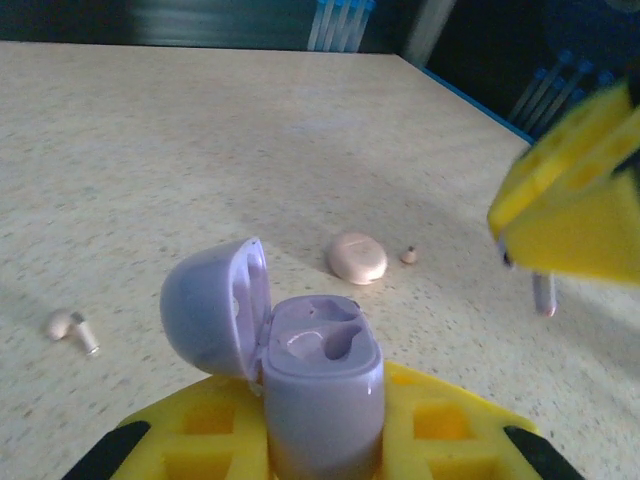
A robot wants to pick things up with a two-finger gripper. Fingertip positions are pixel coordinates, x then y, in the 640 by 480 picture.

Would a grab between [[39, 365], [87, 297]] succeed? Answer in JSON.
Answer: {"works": true}

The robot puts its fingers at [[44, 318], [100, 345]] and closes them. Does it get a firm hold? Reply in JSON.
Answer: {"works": false, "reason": "slips"}

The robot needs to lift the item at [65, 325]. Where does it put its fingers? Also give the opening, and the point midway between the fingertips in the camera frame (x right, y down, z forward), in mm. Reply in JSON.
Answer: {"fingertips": [[48, 358], [94, 307]], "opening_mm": 36, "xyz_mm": [-141, 53, 220]}

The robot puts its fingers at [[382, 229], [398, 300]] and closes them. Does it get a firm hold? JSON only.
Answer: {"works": false, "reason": "misses"}

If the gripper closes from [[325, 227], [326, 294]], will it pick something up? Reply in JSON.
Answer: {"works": false, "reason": "slips"}

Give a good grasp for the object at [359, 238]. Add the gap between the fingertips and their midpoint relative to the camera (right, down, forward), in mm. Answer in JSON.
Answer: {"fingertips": [[316, 244], [392, 283]], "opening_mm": 71, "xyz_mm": [28, 20, 323]}

